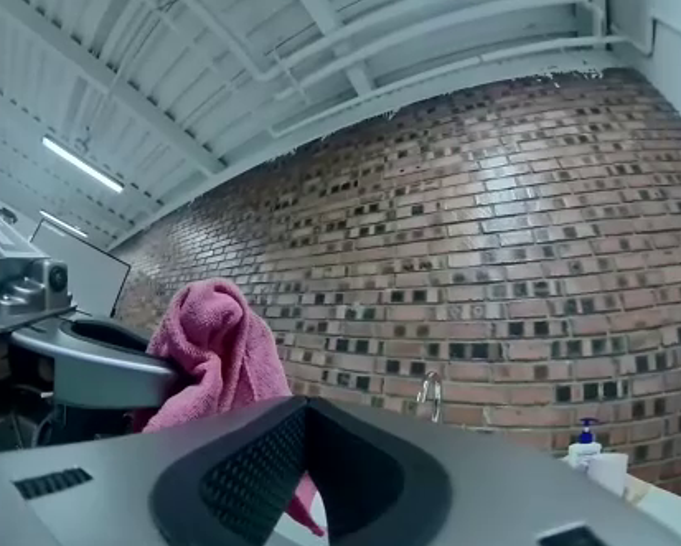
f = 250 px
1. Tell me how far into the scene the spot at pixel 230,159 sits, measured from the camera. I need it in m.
2.283 meters from the camera.
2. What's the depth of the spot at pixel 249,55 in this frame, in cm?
Maybe 131.0 centimeters.
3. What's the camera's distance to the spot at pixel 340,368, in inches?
About 33.7 inches.
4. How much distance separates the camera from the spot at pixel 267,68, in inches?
It's 55.7 inches away.
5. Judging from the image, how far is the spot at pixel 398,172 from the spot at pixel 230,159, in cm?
It's about 195.6 centimeters.
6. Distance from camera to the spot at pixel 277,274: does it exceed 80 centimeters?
yes
